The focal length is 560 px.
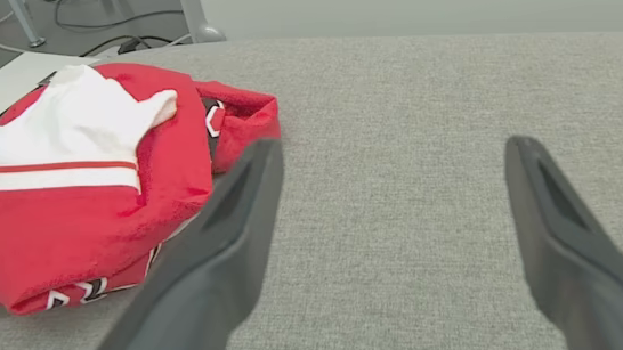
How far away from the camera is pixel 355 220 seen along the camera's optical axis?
0.291 m

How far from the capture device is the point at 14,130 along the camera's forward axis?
0.317 m

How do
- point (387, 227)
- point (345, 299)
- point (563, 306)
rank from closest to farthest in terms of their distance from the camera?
1. point (563, 306)
2. point (345, 299)
3. point (387, 227)

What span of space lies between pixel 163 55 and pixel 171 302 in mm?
446

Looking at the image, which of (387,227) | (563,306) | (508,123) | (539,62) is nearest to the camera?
(563,306)

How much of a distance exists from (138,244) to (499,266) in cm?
16.4

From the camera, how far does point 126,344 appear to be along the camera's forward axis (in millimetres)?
69

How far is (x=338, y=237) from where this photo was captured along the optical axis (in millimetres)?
285

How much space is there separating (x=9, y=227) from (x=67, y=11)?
136.9cm

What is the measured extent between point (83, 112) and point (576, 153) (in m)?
0.272

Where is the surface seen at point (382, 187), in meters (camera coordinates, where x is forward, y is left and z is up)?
(0.305, -0.039, -0.007)

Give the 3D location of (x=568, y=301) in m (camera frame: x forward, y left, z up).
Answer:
(0.075, -0.035, -0.018)

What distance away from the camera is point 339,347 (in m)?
0.244

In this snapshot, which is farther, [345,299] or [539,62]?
[539,62]

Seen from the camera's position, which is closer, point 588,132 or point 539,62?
point 588,132

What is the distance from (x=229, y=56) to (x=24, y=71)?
57.1cm

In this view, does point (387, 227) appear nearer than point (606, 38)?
Yes

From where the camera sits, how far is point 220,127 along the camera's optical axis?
32.1 cm

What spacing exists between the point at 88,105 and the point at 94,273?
10.6 centimetres

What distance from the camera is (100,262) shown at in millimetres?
252

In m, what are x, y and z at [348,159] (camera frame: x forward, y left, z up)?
(0.326, -0.022, 0.010)

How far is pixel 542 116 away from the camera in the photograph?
1.078 ft

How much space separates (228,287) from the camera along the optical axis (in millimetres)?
81
